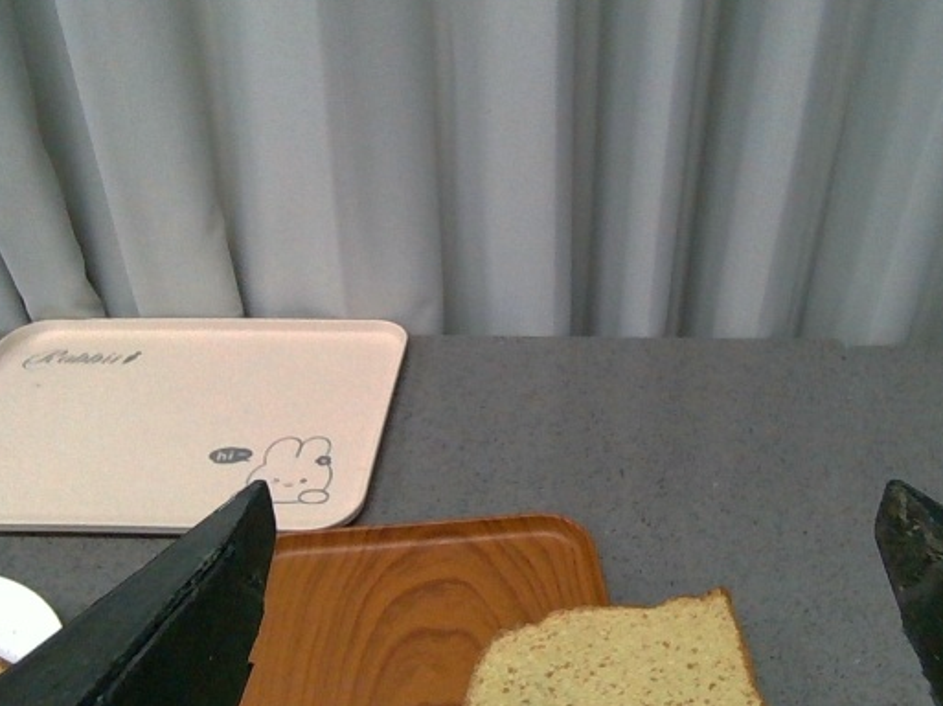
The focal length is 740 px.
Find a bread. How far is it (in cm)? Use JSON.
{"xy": [592, 684], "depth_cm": 35.5}
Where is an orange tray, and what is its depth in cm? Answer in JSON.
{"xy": [383, 618], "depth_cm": 42.4}
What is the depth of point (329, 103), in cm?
58.2
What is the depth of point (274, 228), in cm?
65.3
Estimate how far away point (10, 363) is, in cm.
66.2
